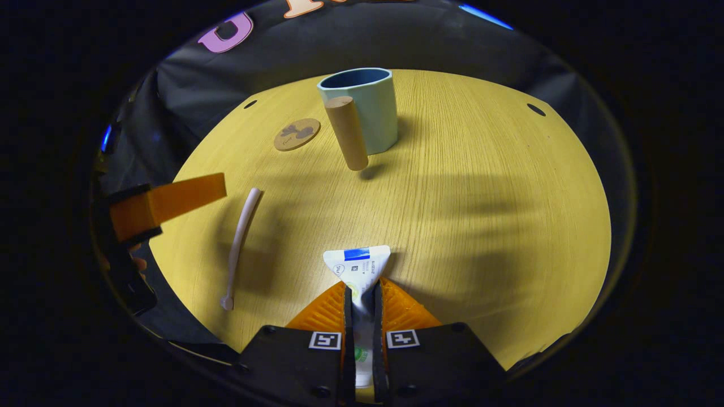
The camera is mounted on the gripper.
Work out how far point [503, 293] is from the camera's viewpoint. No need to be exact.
10 cm
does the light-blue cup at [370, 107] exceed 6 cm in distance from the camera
yes
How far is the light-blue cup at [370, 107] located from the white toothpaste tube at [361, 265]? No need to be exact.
15 cm
